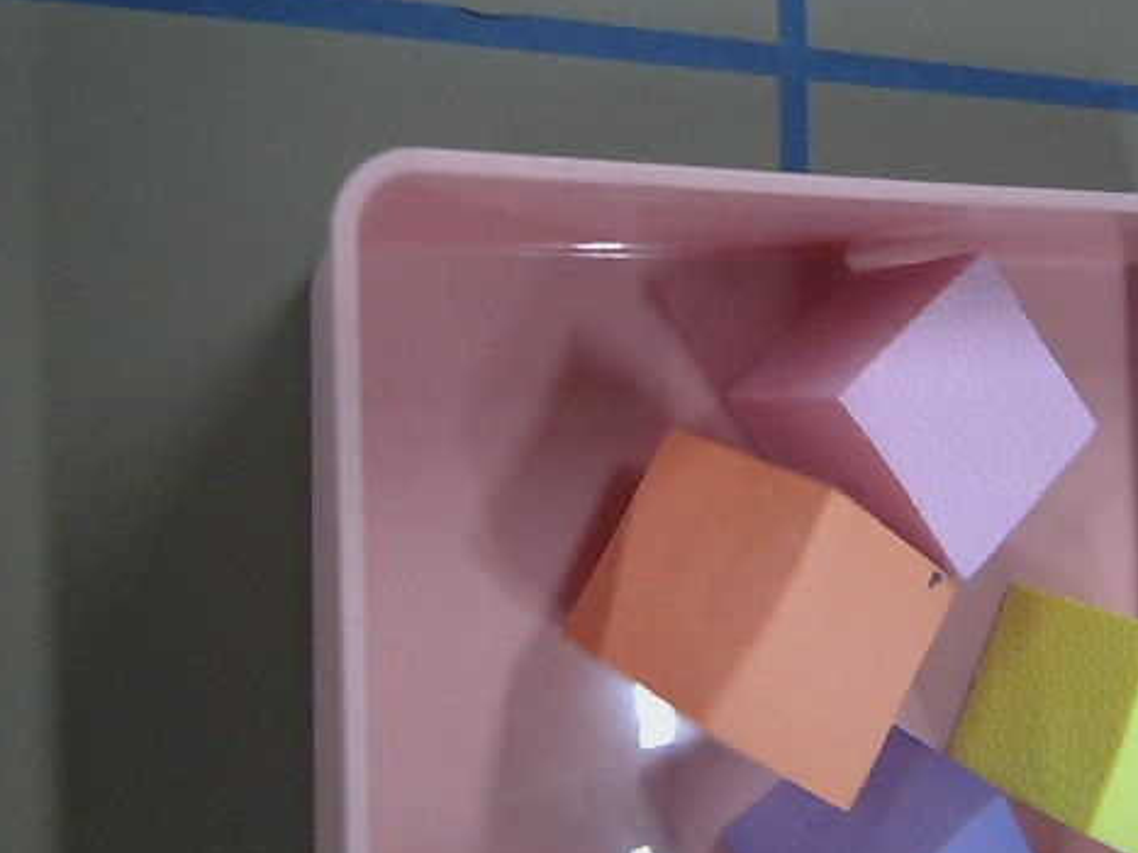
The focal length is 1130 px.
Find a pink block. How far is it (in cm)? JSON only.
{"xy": [932, 403], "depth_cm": 28.3}
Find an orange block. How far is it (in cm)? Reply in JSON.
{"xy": [761, 622], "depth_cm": 26.6}
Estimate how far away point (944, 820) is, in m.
0.296
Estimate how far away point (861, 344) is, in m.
0.293
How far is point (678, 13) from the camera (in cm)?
33.6
